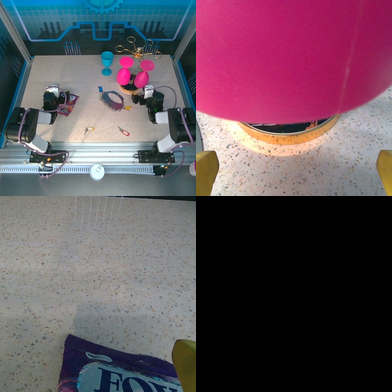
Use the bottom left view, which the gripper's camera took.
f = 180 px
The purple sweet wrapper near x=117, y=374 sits 2 inches from the gripper's fingertips.
